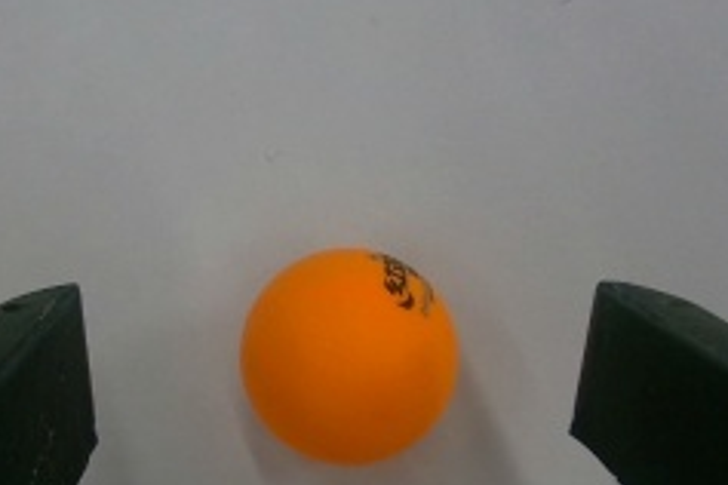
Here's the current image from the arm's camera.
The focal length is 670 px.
1. What does the ball measure across, in centimeters? Reply in plain English.
Close to 3.8 cm.
2. From the camera, how far is the ball, in centimeters? Reply in plain English.
10.9 cm or so.
